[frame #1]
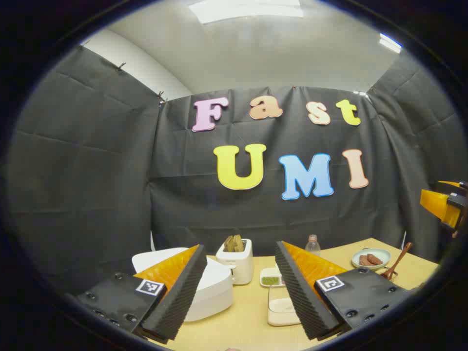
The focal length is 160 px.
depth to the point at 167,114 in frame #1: 128 centimeters.
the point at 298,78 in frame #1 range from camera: 213 centimeters.
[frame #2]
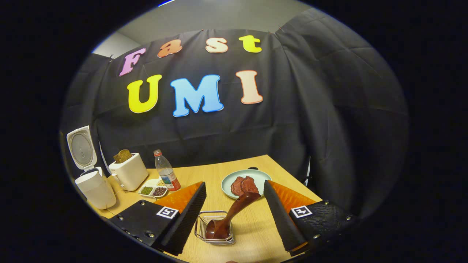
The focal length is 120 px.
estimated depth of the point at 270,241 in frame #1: 87 centimeters.
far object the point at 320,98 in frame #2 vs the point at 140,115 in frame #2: The point at 140,115 in frame #2.
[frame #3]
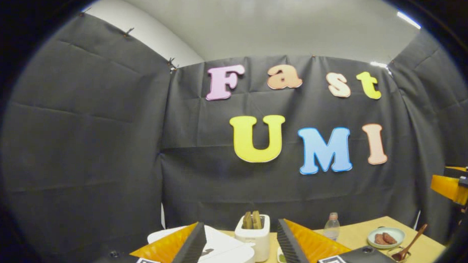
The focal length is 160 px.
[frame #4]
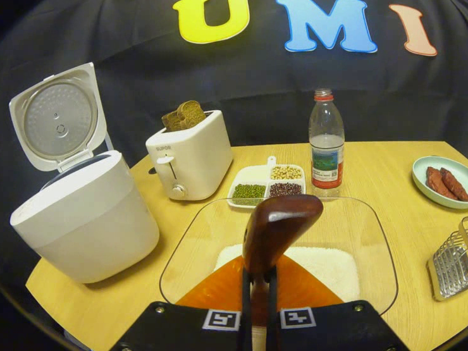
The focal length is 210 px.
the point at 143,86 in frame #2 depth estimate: 63 centimeters.
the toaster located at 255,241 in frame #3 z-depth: 43 centimeters.
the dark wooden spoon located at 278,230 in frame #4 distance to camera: 8 centimeters.
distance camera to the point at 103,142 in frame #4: 88 centimeters.
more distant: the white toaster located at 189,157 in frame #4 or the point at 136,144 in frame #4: The point at 136,144 in frame #4.
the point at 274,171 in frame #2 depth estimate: 49 centimeters.
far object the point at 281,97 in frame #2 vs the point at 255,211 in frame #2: The point at 281,97 in frame #2.
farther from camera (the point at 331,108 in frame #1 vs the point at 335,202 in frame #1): The point at 331,108 in frame #1.
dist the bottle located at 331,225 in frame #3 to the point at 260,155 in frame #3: 62 centimeters.
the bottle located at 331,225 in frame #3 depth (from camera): 39 centimeters.
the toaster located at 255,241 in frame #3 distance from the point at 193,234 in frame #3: 48 centimeters.
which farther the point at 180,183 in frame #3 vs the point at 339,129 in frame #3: The point at 180,183 in frame #3.
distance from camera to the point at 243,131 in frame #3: 103 centimeters.
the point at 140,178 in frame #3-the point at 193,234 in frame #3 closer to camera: The point at 193,234 in frame #3.
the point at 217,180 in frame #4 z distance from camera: 47 centimeters.
